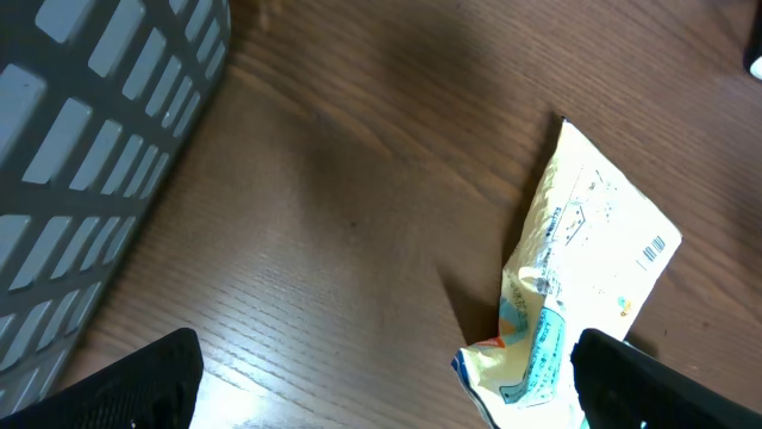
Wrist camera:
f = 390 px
Input: Is the yellow-white pouch at [599, 243] located at the right of the gripper, in this picture? Reply YES or NO.
Output: YES
Input: Suppose you drive the end effector forward by 100 millimetres. Would you still come up short of the yellow-white pouch at [599, 243]? Reply YES or NO.
Output: YES
